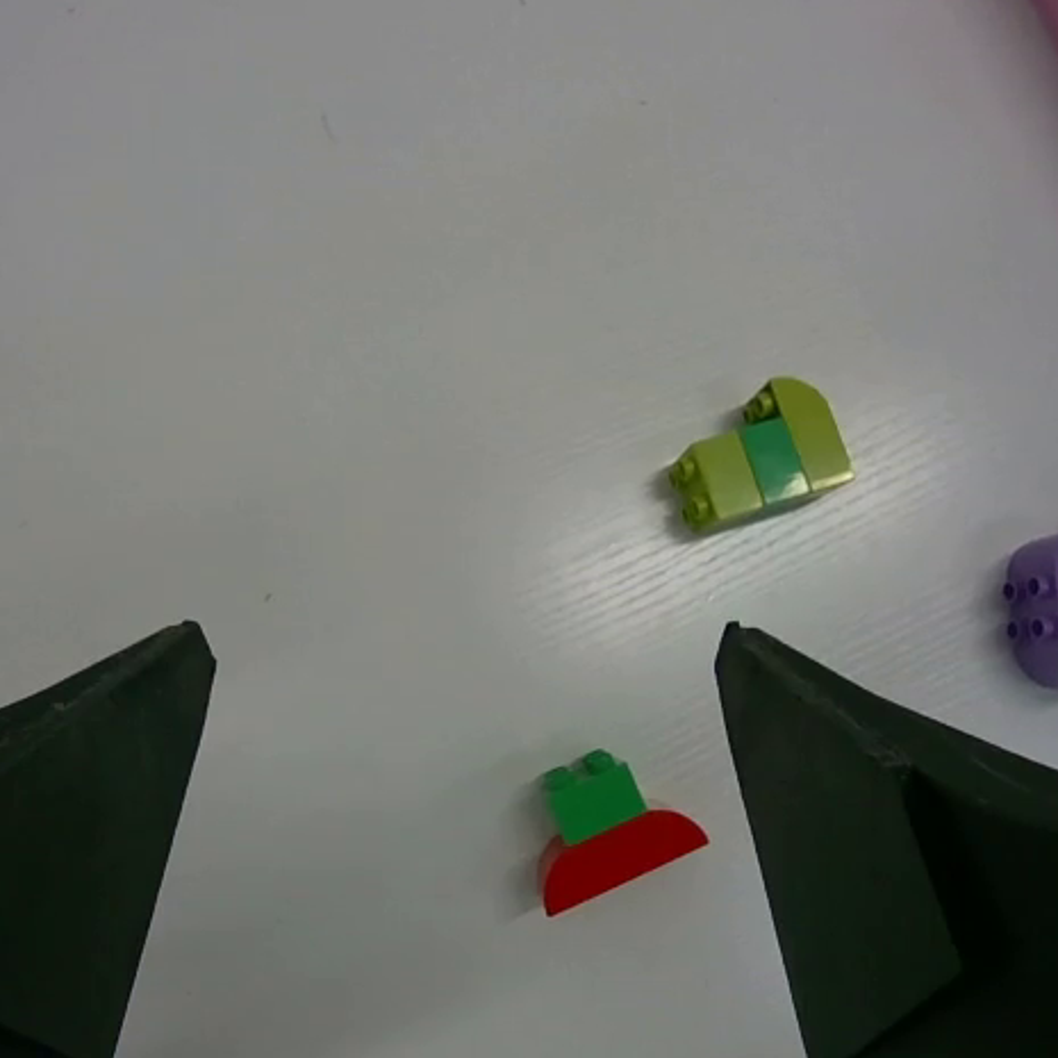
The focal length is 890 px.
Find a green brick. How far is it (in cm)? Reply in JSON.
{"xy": [594, 795], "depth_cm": 31.3}
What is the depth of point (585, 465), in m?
0.367
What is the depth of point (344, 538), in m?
0.358
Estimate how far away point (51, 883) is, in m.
0.099
